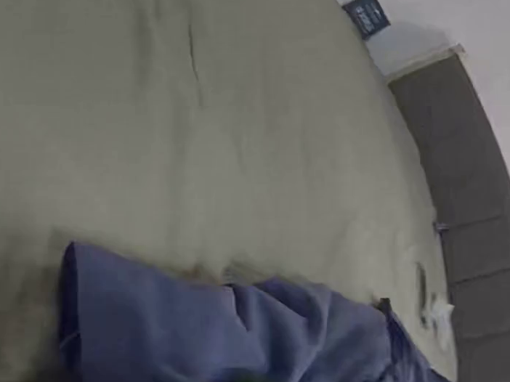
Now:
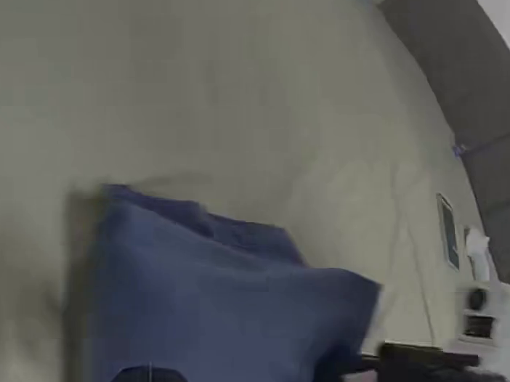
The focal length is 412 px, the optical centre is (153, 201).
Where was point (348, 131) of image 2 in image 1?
[369, 199]
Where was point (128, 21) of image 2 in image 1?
[263, 88]
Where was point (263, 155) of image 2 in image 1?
[328, 212]
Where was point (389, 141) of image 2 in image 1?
[391, 211]
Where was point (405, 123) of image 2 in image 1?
[402, 197]
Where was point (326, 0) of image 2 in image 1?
[357, 77]
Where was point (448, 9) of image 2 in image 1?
[451, 99]
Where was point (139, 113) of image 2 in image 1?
[273, 168]
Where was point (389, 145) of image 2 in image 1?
[390, 215]
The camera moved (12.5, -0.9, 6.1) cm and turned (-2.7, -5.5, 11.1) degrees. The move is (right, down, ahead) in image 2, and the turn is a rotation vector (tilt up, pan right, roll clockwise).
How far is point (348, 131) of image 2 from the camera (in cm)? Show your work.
Match in image 1: (369, 199)
Lens distortion: too large to triangulate
Estimated depth ≈ 46.5 cm
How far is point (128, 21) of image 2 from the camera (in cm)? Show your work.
Match in image 1: (263, 88)
Lens distortion: too large to triangulate
Estimated depth ≈ 27.4 cm
